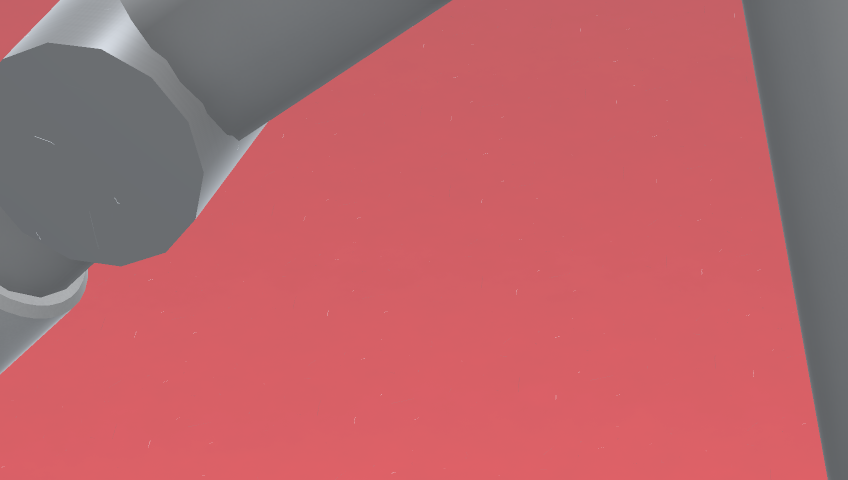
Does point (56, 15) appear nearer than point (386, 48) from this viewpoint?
Yes

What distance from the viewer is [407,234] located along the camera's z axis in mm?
2846

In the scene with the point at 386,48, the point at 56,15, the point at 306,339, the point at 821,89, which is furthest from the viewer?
the point at 386,48

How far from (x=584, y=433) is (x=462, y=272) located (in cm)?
33.1

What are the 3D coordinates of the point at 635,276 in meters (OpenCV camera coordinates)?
(0.228, 0.039, 2.754)

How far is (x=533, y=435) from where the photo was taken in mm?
2502

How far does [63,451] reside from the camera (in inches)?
98.45

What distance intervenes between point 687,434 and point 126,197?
1.783 m

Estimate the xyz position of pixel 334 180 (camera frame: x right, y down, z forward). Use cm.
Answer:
(-10.4, -6.9, 295.7)

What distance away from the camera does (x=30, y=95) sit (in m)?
0.751

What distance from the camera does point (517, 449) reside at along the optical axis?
8.144 ft

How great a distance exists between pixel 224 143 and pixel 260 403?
1.816 meters

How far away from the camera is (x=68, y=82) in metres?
0.744

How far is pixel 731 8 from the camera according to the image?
10.912 ft

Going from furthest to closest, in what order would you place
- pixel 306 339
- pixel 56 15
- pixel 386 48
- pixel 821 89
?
pixel 386 48 > pixel 306 339 > pixel 56 15 > pixel 821 89

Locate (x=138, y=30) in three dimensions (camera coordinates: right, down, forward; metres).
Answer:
(-0.084, -0.062, 0.750)

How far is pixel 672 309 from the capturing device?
2695 millimetres

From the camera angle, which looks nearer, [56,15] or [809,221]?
[809,221]

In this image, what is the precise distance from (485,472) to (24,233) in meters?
1.686

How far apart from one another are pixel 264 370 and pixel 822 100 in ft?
6.444

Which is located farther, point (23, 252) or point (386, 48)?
point (386, 48)

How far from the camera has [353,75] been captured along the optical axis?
10.463 feet

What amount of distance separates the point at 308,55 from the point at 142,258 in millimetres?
86
